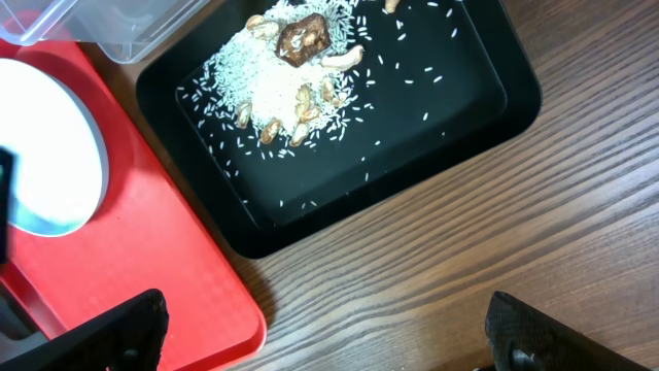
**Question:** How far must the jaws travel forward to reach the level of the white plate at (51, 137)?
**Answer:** 26.4 centimetres

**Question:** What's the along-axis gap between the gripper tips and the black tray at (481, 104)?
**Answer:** 19.0 centimetres

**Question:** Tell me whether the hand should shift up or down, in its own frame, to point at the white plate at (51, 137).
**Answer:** Down

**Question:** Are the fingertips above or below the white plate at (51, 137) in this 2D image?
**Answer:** Below

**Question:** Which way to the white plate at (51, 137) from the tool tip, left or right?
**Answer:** Left

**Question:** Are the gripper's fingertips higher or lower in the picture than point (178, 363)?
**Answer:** Higher

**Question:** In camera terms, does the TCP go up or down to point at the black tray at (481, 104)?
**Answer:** Up

